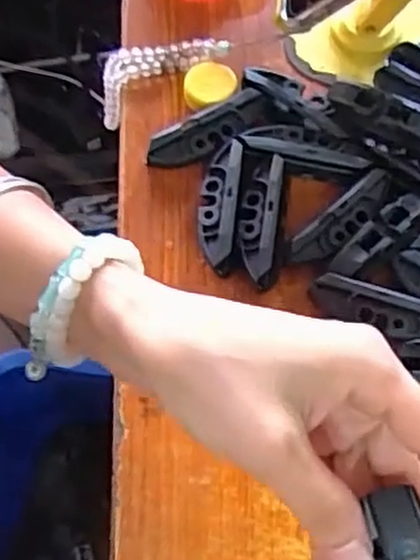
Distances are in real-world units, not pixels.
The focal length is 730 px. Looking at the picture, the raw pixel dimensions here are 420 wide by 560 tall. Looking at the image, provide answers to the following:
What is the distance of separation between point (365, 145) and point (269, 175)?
0.181ft

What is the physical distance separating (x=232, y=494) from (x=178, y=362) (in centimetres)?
12.4

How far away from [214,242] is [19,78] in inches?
18.98

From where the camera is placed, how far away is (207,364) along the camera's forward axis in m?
0.234

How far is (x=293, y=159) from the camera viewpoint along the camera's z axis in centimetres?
38.4

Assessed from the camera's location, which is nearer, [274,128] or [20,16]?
[274,128]

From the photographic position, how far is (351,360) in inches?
9.20

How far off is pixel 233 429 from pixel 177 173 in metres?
0.195

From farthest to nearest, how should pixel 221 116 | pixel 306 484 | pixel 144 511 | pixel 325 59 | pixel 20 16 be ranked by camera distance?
pixel 20 16, pixel 325 59, pixel 221 116, pixel 144 511, pixel 306 484

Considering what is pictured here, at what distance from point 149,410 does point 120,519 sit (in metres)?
0.049

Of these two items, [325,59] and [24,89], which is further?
[24,89]

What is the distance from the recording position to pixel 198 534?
33.3 cm

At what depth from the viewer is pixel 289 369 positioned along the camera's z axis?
9.19 inches

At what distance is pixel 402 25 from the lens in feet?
1.389

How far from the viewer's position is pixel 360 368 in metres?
0.233

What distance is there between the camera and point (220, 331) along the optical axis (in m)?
0.242

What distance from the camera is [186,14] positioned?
1.446ft

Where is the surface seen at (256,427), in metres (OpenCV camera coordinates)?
(0.014, 0.045, 0.227)

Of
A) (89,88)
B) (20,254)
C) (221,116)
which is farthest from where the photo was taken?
(89,88)

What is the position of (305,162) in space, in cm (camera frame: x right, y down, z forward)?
(5.1, -6.3, 38.6)

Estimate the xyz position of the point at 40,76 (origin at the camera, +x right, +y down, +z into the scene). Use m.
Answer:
(-0.175, -0.212, 0.757)

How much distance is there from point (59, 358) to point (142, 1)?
24.8 cm

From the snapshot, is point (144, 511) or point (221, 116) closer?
point (144, 511)
